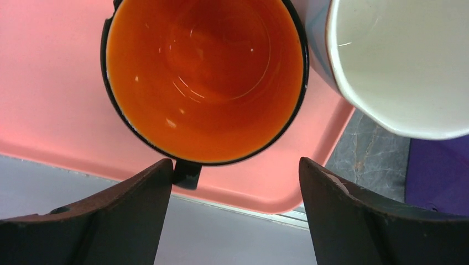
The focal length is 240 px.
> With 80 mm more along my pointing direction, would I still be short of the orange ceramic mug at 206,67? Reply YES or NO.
NO
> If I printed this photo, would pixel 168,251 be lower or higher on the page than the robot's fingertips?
lower
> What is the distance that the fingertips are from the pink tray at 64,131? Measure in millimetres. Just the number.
165
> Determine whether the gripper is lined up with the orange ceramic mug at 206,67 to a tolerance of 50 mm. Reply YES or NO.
YES
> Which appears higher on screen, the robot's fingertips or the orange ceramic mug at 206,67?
the orange ceramic mug at 206,67
